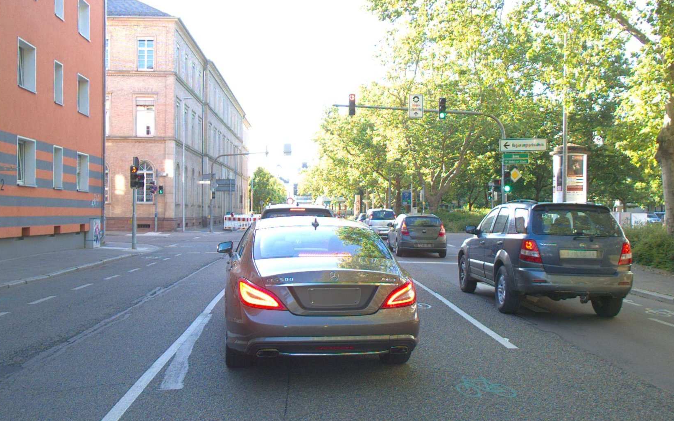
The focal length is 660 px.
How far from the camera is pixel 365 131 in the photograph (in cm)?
6625

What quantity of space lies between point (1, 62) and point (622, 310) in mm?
16406

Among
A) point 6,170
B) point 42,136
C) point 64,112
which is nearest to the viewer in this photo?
point 6,170

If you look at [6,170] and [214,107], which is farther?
[214,107]

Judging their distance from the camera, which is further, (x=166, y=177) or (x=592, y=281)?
(x=166, y=177)

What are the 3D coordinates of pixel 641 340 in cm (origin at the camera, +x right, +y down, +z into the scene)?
(380, 155, 835)

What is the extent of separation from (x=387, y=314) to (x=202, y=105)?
51.9 meters

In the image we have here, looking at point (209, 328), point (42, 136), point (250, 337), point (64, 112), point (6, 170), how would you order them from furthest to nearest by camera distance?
1. point (64, 112)
2. point (42, 136)
3. point (6, 170)
4. point (209, 328)
5. point (250, 337)

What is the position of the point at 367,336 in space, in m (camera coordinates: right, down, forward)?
(0.27, 1.04, 5.72)

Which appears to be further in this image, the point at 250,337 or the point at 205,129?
the point at 205,129

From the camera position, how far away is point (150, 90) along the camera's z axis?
144ft

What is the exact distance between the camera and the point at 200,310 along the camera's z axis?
10.3m

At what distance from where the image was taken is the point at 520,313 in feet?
33.4

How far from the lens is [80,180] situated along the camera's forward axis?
82.6 feet

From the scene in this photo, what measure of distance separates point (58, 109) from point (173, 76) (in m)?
22.4

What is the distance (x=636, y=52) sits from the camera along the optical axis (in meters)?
16.8

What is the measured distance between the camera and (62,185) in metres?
22.5

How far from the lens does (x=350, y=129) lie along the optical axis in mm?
73167

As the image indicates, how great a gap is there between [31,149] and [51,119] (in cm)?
157

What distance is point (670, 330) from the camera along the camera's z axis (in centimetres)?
922

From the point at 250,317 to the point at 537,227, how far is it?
18.0 ft

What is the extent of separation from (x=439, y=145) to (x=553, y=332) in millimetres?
45737

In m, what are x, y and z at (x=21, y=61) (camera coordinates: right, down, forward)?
(-9.72, -4.39, 20.14)
